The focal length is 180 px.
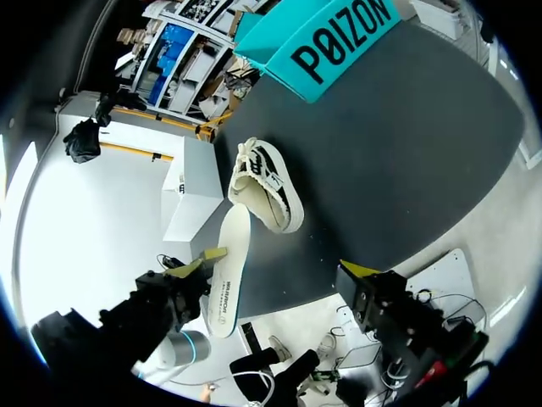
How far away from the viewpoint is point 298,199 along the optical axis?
35.5 cm

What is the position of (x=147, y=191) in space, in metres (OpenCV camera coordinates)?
(-1.332, -0.115, 1.569)

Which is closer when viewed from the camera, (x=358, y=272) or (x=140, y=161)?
(x=358, y=272)

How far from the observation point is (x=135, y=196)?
1435 millimetres

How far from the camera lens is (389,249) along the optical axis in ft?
0.75

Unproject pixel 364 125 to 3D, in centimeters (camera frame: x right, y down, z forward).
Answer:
(16.9, -14.0, 27.6)

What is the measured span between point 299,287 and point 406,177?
0.29m

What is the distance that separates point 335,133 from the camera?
319 mm

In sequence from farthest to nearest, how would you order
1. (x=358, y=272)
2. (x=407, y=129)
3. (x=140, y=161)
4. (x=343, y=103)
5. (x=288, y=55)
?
(x=140, y=161), (x=343, y=103), (x=288, y=55), (x=407, y=129), (x=358, y=272)

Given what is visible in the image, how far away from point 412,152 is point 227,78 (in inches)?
76.71

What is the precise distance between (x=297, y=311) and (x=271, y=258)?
106.2cm

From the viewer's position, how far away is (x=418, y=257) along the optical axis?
2.161ft

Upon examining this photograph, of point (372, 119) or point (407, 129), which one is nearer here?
point (407, 129)

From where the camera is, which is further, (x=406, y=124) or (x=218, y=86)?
(x=218, y=86)

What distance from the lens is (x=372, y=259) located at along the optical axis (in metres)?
0.25

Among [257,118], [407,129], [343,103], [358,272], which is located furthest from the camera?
[257,118]

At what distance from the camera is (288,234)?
377mm

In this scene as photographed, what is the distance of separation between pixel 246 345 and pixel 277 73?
202.7 cm

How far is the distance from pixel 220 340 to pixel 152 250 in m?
1.07

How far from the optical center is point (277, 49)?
1.389 ft

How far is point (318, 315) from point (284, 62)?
1.36 m

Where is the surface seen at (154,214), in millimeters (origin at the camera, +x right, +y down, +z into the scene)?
(-1189, 131, 1515)

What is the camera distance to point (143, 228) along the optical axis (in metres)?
1.37
